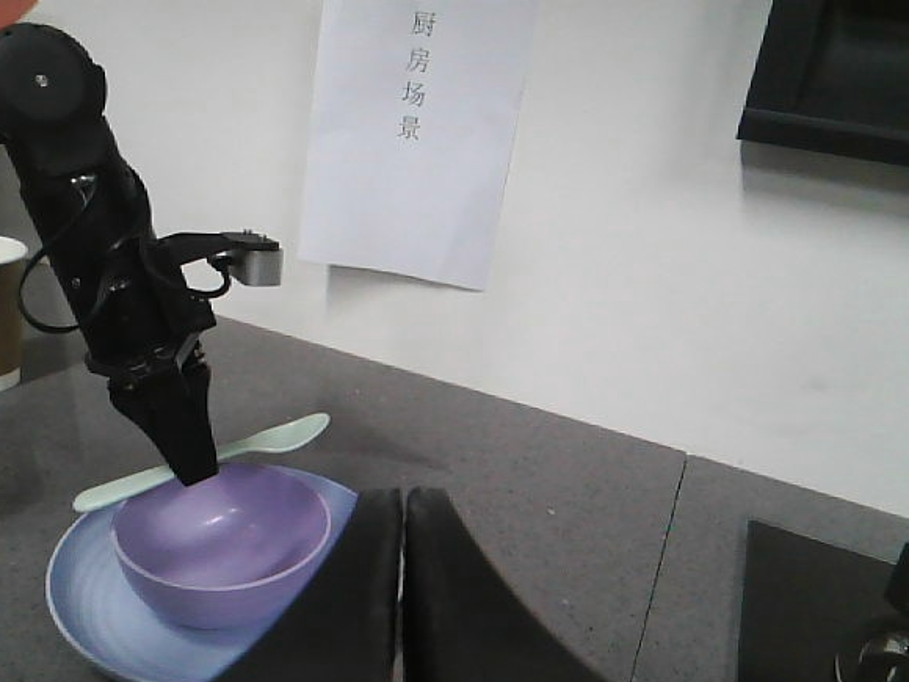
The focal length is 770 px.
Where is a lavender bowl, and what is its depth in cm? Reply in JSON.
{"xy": [217, 552], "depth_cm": 54.9}
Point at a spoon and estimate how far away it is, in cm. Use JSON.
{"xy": [287, 438], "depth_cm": 54.8}
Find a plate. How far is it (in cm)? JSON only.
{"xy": [165, 659], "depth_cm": 45.3}
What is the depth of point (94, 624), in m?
0.47
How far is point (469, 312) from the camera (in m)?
0.84
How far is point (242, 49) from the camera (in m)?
0.87
